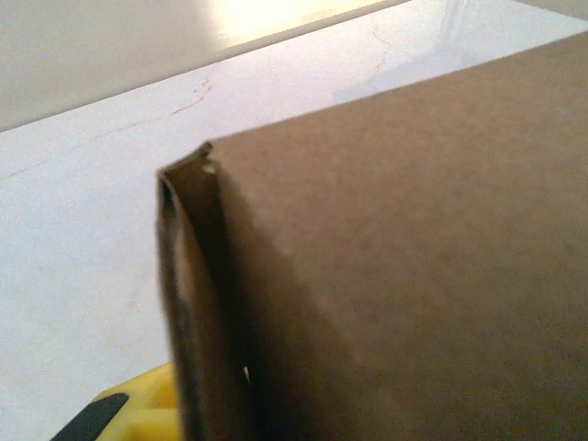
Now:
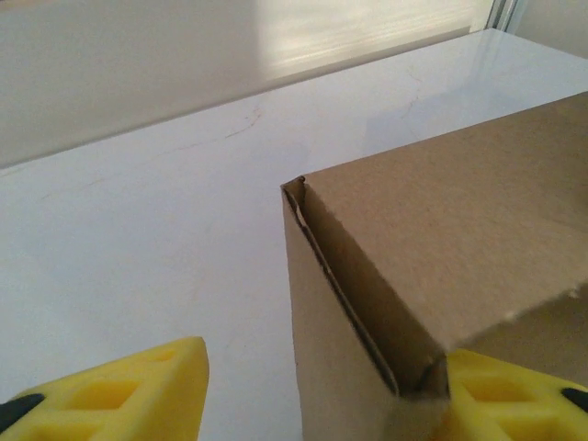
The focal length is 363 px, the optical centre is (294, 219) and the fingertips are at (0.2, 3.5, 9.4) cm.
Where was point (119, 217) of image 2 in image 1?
[41, 214]
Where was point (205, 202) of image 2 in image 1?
[146, 190]
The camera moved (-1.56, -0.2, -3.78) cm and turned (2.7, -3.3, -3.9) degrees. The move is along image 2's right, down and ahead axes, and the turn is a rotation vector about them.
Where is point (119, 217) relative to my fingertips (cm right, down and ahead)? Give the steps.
Same point in image 1: (41, 214)
Lens distortion: small
With the camera's turn undone = (41, 214) rotated by (-2.7, 3.3, 3.9) degrees = (71, 215)
Shift in x = 71 - 119 = -48 px
Pixels from centre = 71 - 294 = -223 px
Depth = (focal length · move right - pixels from centre · move ahead) / shift = (363 · (-1.56) - (-223) · (-3.78)) / (-48) = (-566.28 - 842.94) / (-48) = -1409.22 / (-48) = 29.4 cm
Right of the camera = (x - centre x) · depth / focal length = (119 - 294) · 29.4 / 363 = -14.2 cm
Down from the camera = (y - centre y) · depth / focal length = (217 - 219) · 29.4 / 363 = -0.2 cm
Offset = (right, down, depth) - fingertips = (-14.2, -0.2, 29.4) - (0.2, 3.5, 9.4) = (-14.4, -3.7, 20.0) cm
If I closed now, would that point be between the fingertips? no
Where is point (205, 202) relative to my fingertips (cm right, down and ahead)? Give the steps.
Same point in image 1: (146, 190)
Lens distortion: small
With the camera's turn undone = (146, 190) rotated by (-2.7, 3.3, 3.9) degrees = (172, 199)
Shift in x = 172 - 205 = -33 px
Pixels from centre = 172 - 294 = -122 px
Depth = (focal length · move right - pixels from centre · move ahead) / shift = (363 · (-1.56) - (-122) · (-3.78)) / (-33) = (-566.28 - 461.16) / (-33) = -1027.44 / (-33) = 31.1 cm
Right of the camera = (x - centre x) · depth / focal length = (205 - 294) · 31.1 / 363 = -7.6 cm
Down from the camera = (y - centre y) · depth / focal length = (202 - 219) · 31.1 / 363 = -1.5 cm
Offset = (right, down, depth) - fingertips = (-7.6, -1.5, 31.1) - (0.2, 3.5, 9.4) = (-7.8, -5.0, 21.7) cm
If I closed now, would that point be between the fingertips? no
